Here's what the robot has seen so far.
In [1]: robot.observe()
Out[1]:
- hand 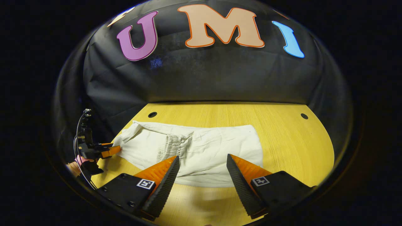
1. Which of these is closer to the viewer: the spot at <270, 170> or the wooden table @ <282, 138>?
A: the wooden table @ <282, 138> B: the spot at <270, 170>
B
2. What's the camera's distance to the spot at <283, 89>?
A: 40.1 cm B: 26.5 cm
A
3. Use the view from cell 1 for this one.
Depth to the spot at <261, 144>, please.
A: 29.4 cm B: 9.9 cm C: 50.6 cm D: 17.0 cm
A
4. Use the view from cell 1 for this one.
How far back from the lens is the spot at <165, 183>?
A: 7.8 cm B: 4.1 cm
A
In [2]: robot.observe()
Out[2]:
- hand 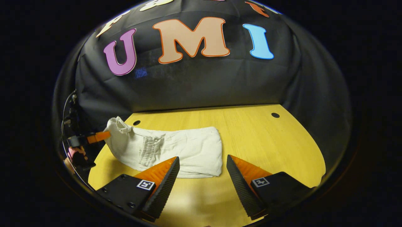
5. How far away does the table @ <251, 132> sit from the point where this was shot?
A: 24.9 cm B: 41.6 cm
B
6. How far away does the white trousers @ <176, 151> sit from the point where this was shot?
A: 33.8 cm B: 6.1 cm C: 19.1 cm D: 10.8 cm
A
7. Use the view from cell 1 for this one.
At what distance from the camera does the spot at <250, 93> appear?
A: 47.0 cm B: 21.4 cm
A
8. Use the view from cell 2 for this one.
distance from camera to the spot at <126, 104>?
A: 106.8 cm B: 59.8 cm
B
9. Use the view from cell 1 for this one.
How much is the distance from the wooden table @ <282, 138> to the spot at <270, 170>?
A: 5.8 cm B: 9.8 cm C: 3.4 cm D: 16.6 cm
D
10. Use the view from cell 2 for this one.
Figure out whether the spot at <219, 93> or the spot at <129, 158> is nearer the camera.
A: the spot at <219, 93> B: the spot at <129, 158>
B
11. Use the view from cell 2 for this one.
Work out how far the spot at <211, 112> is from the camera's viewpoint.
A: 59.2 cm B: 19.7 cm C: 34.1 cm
A
